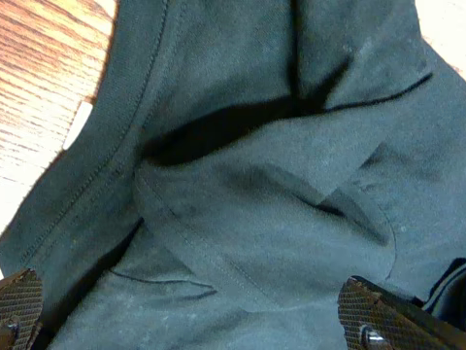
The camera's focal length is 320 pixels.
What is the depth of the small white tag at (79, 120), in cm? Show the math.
Actual size ~ 2.6 cm
Edges: (66, 150), (88, 102)
Size in pixels = sqrt((88 - 66)**2 + (150 - 102)**2) = 53 px
Depth = focal length * actual size / size in pixels = 320 * 2.6 / 53 = 15.7 cm
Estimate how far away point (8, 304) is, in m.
0.079
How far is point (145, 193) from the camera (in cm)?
16.0
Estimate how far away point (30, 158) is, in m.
0.155
